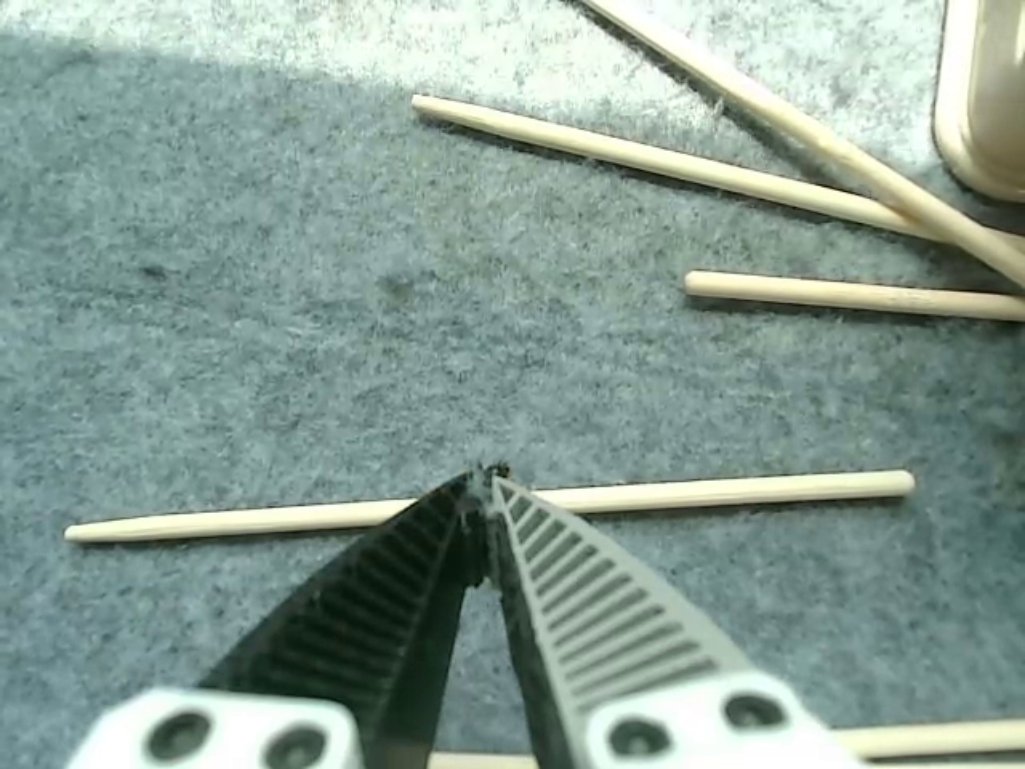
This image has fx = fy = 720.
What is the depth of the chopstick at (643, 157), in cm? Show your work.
True size ≈ 12.5 cm
Edges: (413, 102), (922, 224)
Size in the image = √((922 − 413)² + (224 − 102)²) = 523 px
Distance = focal length × true size / size in the image = 720 × 12.5 / 523 = 17.2 cm
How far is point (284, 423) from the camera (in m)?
0.174
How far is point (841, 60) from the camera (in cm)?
17.9
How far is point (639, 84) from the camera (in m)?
0.181
